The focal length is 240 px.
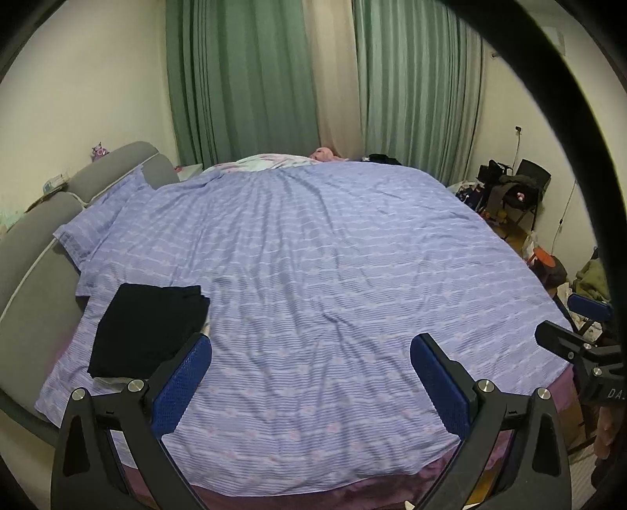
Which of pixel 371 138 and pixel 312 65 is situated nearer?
pixel 312 65

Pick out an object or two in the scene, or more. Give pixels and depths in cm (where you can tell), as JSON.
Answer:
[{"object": "lilac striped floral cover", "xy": [333, 274], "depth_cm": 79.3}, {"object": "grey padded headboard", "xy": [35, 243]}]

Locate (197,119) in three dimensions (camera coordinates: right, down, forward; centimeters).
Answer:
(-116.2, -150.6, 194.7)

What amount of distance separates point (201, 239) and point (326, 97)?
1.838 m

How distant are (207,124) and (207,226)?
1.652 meters

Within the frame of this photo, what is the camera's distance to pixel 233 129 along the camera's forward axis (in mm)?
2082

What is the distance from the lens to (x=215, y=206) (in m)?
1.208

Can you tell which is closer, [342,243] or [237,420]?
[237,420]

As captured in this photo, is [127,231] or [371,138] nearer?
[127,231]

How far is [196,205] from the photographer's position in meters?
1.175

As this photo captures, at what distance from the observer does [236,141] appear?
2177mm

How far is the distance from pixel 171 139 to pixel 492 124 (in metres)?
3.692

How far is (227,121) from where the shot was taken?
79.52 inches

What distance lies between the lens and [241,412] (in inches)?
17.04

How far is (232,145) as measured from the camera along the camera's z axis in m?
2.205

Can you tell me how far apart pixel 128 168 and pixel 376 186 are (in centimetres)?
157.4

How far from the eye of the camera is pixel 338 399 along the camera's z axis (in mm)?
458

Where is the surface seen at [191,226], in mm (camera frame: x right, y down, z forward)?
(-560, -185, 1035)
